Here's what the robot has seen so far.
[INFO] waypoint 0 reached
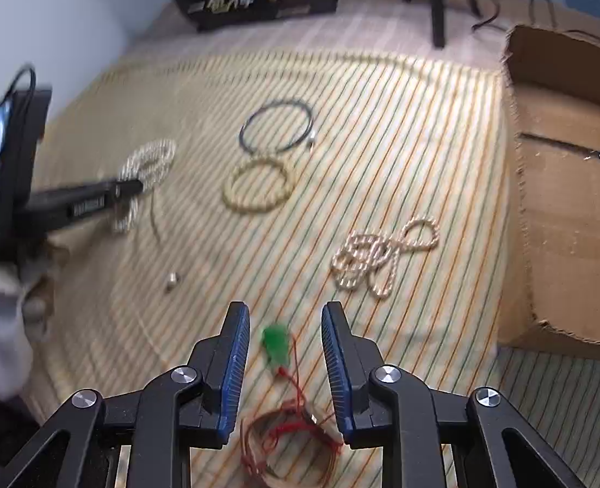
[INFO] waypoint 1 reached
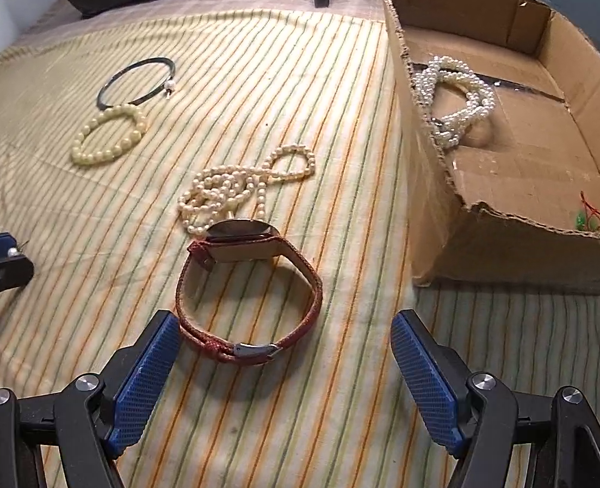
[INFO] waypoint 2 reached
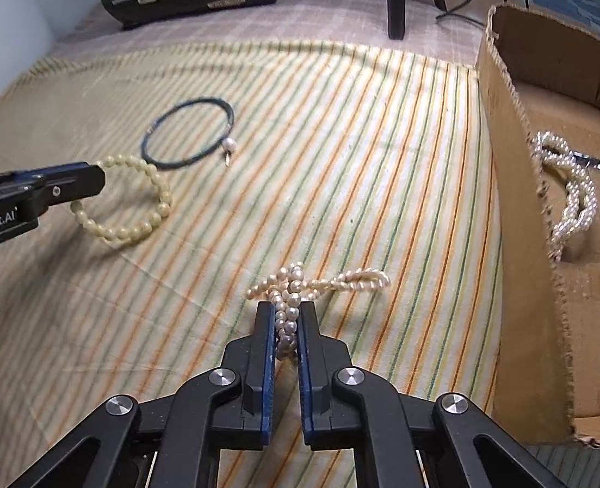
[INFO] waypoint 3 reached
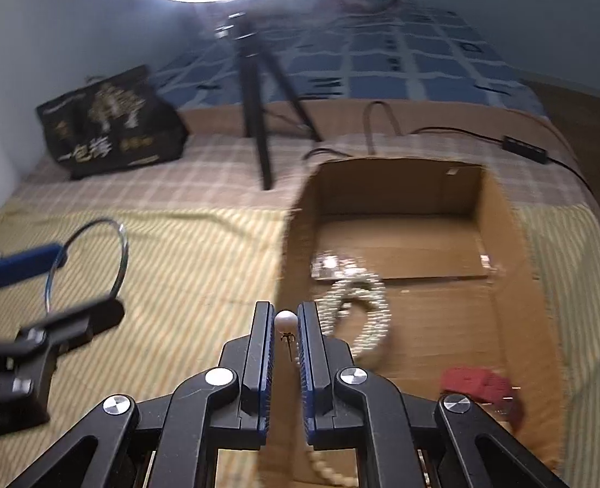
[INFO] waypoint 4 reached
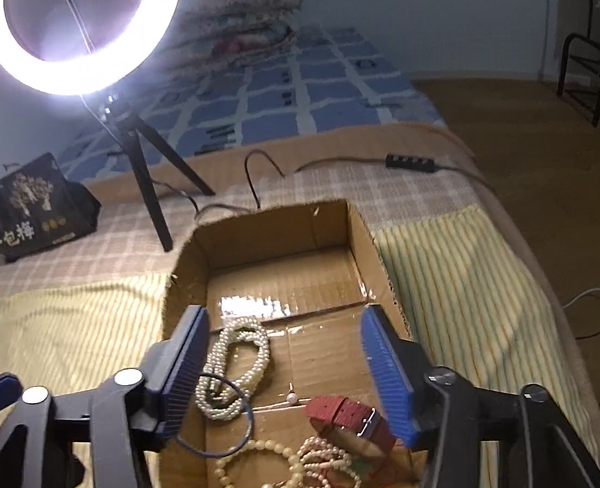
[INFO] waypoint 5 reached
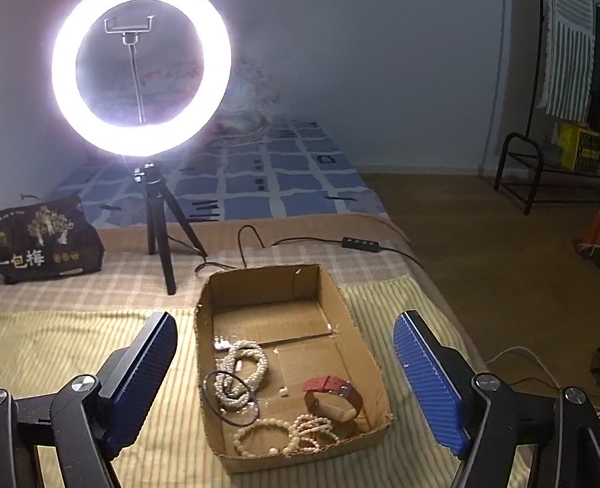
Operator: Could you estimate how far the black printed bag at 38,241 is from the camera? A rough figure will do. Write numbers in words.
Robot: Four hundred sixty-one millimetres.
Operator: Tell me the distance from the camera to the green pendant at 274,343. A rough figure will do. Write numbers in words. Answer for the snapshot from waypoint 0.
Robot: Two hundred five millimetres.
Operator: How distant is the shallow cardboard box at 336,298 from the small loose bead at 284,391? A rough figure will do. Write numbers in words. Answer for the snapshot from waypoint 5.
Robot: One hundred thirty-five millimetres.
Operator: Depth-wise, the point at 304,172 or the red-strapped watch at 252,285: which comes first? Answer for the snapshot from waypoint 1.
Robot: The red-strapped watch at 252,285.
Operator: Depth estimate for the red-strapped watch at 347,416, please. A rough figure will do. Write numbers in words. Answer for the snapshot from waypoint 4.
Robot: One hundred seventy-eight millimetres.
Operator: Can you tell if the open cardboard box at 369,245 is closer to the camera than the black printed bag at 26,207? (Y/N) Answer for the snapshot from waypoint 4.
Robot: Y.
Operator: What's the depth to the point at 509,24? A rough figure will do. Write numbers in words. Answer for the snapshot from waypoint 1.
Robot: Two hundred fifteen millimetres.
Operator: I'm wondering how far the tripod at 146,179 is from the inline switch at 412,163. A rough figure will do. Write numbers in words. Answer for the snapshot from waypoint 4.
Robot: Three hundred forty-seven millimetres.
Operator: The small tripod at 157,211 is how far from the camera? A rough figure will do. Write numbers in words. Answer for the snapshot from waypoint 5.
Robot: Four hundred eighty millimetres.
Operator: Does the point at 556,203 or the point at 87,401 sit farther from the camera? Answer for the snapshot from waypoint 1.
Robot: The point at 556,203.
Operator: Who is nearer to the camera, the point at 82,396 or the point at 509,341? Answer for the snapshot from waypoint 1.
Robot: The point at 82,396.
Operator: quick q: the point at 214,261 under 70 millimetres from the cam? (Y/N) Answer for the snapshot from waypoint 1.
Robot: N.
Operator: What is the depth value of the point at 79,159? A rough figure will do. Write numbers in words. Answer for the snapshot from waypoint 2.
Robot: Two hundred twenty millimetres.
